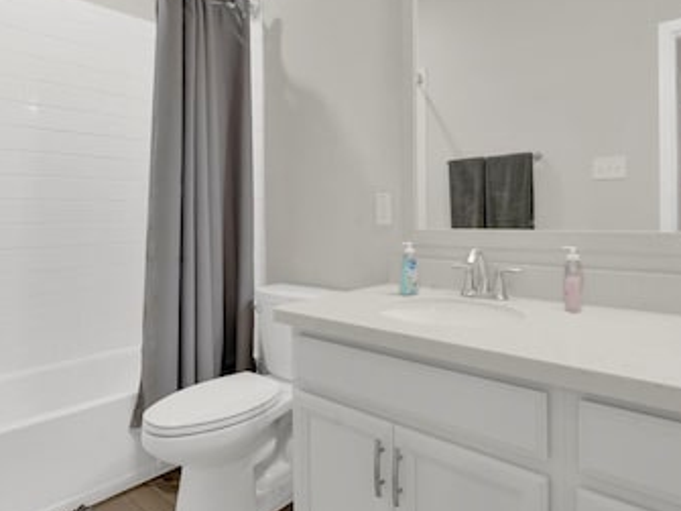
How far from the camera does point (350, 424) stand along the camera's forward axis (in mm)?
1248

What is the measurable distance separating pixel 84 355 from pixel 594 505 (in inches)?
93.5

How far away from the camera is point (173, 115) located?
1920 millimetres

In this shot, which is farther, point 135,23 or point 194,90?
point 135,23

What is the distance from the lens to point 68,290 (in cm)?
248

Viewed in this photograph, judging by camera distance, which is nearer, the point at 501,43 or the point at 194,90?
the point at 501,43

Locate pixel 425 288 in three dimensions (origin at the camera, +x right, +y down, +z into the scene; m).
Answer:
(0.31, 0.10, 1.68)

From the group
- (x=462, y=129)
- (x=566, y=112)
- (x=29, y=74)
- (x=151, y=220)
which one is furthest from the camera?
(x=29, y=74)

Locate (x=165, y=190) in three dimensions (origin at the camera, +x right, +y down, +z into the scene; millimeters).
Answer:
(-655, -263, 1919)

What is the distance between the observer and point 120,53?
2.54m

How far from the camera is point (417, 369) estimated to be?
109 centimetres

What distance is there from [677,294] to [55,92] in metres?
2.65

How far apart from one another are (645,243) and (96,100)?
2501mm

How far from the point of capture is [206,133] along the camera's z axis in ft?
6.61

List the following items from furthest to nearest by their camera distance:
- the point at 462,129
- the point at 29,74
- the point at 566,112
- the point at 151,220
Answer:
1. the point at 29,74
2. the point at 151,220
3. the point at 462,129
4. the point at 566,112

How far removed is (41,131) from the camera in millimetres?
2342

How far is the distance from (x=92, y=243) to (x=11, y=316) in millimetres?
448

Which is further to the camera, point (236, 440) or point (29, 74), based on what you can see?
point (29, 74)

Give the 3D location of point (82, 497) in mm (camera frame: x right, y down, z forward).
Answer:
(-908, 850, 1945)

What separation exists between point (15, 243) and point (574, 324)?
233 centimetres

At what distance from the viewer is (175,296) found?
1985 mm

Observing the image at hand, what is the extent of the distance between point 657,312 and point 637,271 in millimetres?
113

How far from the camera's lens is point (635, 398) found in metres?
0.76
